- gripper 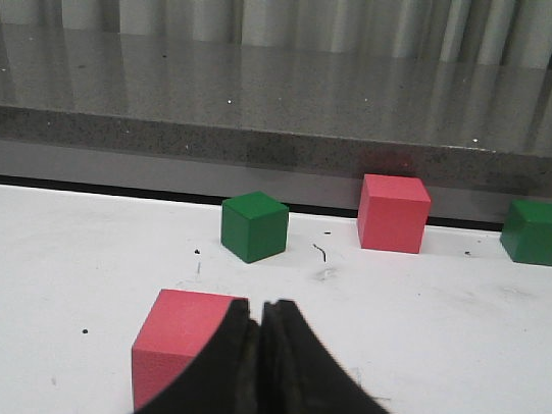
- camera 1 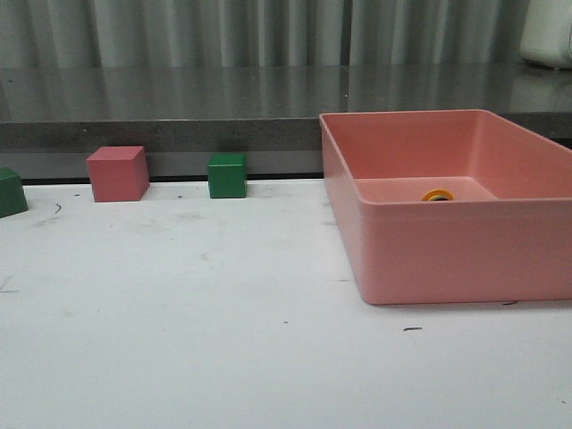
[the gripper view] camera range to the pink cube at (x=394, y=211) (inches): 20
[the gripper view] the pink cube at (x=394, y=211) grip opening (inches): 3
